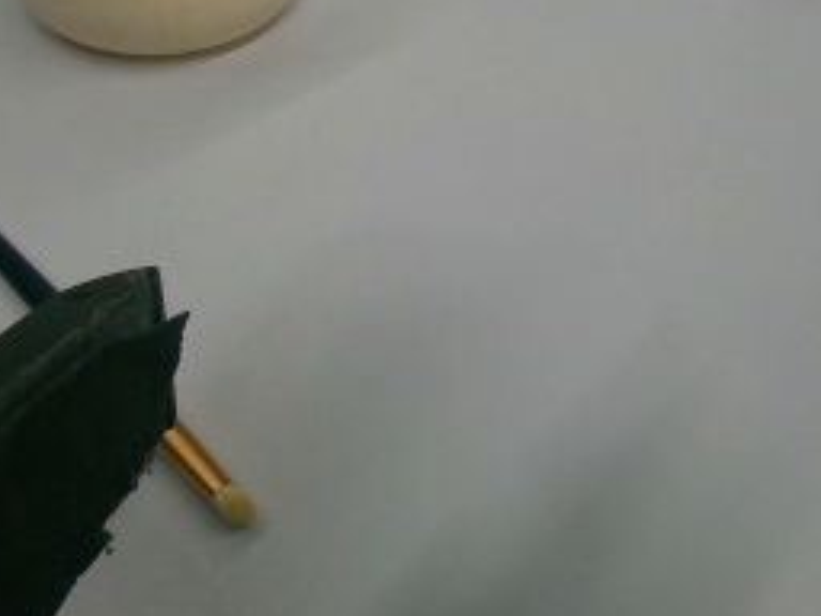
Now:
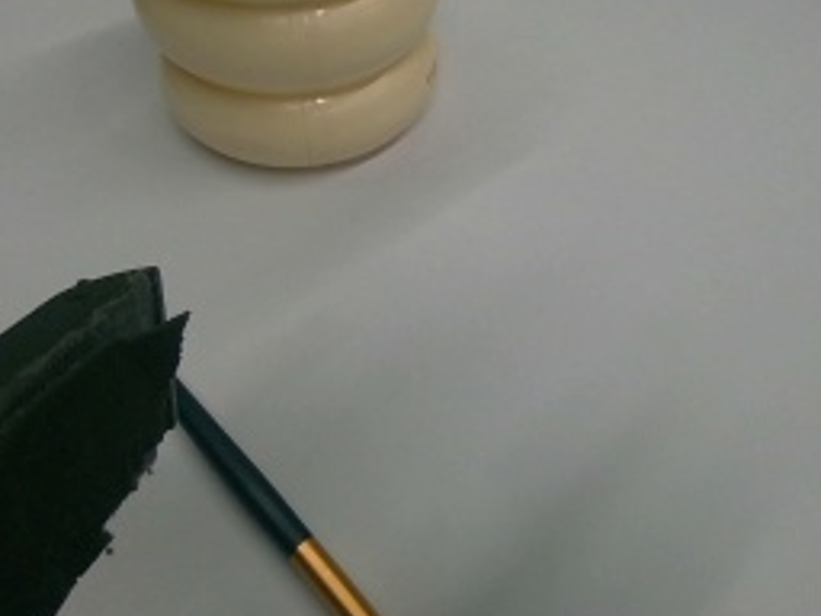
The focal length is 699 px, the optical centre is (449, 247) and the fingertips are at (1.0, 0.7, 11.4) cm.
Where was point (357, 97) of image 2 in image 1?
out of view
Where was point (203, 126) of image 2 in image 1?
[49, 9]
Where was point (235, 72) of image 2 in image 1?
out of view
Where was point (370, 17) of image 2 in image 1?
out of view
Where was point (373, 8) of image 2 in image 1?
out of view
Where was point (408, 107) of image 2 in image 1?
out of view
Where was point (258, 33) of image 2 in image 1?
out of view
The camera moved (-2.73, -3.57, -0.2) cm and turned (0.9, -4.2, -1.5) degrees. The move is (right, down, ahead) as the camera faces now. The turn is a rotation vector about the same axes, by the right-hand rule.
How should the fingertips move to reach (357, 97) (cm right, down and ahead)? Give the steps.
Same point in image 1: out of view, so can't triangulate
Depth by eye ≈ 23.3 cm
Right of the camera = (x - centre x) × depth / focal length = (357 - 449) × 23.3 / 699 = -3.1 cm
Down from the camera = (y - centre y) × depth / focal length = (97 - 247) × 23.3 / 699 = -5.0 cm
Offset = (right, down, depth) - fingertips = (-3.1, -5.0, 23.3) - (1.0, 0.7, 11.4) = (-4.1, -5.7, 11.9) cm
Between the fingers? no
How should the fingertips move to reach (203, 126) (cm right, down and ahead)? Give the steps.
Same point in image 1: (49, 9)
Lens distortion: small
With the camera's turn undone = (49, 9) rotated by (-0.9, 4.2, 1.5) degrees = (122, 21)
Disparity in y = 21 - 126 = -105 px
Pixels from centre = 21 - 247 = -226 px
Depth = (focal length × move down - pixels from centre × move ahead) / disparity = (699 × (-3.57) - (-226) × (-0.2)) / (-105) = (-2495.43 - 45.2) / (-105) = -2540.63 / (-105) = 24.2 cm
Right of the camera = (x - centre x) × depth / focal length = (203 - 449) × 24.2 / 699 = -8.5 cm
Down from the camera = (y - centre y) × depth / focal length = (126 - 247) × 24.2 / 699 = -4.2 cm
Offset = (right, down, depth) - fingertips = (-8.5, -4.2, 24.2) - (1.0, 0.7, 11.4) = (-9.5, -4.9, 12.8) cm
Between the fingers? no
